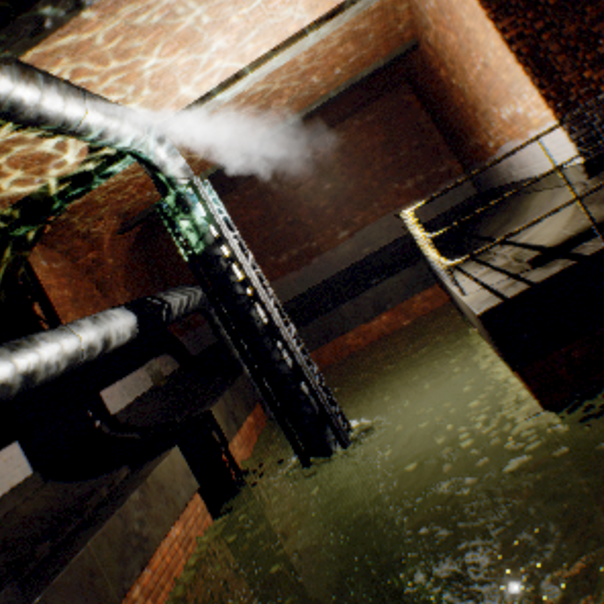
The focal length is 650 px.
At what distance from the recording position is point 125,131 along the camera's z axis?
8.27 m

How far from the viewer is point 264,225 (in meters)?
19.8

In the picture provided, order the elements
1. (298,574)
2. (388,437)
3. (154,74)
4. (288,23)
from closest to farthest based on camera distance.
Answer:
(154,74) < (288,23) < (298,574) < (388,437)

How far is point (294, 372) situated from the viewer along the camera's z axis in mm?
9966

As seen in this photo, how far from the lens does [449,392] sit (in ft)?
57.7

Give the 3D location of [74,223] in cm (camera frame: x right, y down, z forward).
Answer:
(-504, -176, 1375)

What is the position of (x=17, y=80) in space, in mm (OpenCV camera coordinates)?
(-2657, -2067, 5595)

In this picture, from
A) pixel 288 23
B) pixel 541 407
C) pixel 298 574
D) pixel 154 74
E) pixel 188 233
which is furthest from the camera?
pixel 298 574

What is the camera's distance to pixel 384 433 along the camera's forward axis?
17.9 meters

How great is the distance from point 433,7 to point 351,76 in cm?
332

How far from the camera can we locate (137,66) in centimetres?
816

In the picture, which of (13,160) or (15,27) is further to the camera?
(13,160)

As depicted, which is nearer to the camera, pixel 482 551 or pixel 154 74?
pixel 154 74

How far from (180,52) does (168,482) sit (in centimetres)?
592

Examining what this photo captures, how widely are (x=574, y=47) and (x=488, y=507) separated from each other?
32.5 feet

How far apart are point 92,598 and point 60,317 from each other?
7.63 metres

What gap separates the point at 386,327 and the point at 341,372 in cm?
168

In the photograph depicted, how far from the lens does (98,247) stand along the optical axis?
14768mm

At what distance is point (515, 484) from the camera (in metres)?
14.9

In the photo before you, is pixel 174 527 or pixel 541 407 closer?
pixel 541 407

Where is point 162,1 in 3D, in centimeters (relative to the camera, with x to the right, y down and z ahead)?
(-159, -343, 690)

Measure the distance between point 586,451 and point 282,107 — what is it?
929 centimetres

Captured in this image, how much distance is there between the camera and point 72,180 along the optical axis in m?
10.1
